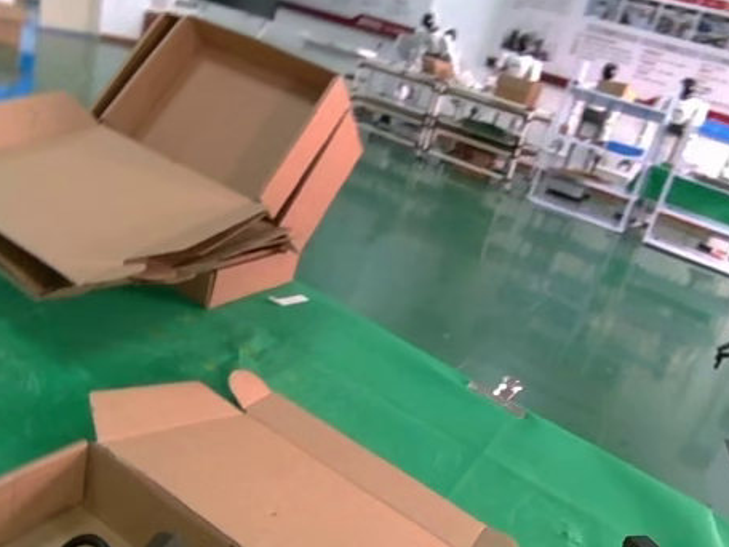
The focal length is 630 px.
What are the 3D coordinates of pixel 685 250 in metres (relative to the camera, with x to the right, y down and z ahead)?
(2.593, -0.188, 4.980)

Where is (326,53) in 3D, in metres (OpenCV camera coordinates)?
(-0.392, -2.312, 6.679)

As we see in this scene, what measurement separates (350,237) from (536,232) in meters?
1.87

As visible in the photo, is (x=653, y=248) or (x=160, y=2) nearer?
(x=653, y=248)

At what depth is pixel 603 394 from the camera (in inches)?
100.87

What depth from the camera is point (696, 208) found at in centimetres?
480.1

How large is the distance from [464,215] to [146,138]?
405.8 cm

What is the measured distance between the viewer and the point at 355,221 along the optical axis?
3867 mm

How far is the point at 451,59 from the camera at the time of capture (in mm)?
5919

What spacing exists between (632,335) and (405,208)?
1.79 m

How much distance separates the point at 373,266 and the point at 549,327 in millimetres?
938

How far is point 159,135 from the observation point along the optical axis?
0.79m

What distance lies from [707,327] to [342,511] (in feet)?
12.71

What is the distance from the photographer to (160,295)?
0.76 m

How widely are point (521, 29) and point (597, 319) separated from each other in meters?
3.54

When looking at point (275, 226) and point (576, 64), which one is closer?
point (275, 226)

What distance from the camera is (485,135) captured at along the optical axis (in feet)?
18.92

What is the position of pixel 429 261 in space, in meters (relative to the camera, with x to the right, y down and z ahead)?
(0.366, -0.066, 3.530)

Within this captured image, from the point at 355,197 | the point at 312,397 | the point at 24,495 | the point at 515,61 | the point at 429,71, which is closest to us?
the point at 24,495

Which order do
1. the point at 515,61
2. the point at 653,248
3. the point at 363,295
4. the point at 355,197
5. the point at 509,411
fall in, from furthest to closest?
the point at 515,61 > the point at 653,248 > the point at 355,197 > the point at 363,295 > the point at 509,411

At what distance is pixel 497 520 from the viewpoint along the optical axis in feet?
1.75

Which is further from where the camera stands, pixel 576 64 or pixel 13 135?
pixel 576 64

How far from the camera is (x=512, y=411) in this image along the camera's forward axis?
0.71m
